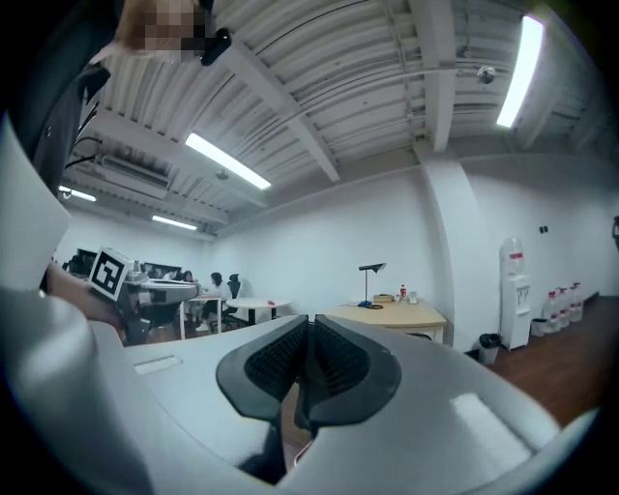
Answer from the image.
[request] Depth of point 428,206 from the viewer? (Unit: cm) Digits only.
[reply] 170
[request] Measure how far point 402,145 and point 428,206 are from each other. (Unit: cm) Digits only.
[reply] 110
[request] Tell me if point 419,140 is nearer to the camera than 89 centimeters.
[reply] no
